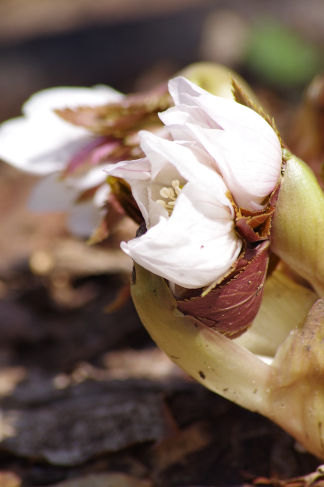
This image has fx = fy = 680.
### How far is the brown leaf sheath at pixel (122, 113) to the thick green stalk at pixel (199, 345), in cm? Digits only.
8.6

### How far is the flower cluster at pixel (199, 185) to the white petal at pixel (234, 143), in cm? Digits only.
1.4

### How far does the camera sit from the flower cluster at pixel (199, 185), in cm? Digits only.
15.2

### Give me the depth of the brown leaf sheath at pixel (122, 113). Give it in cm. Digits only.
21.7

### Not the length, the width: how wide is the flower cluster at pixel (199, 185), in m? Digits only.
0.044

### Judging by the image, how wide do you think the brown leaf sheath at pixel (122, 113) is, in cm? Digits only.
1.1

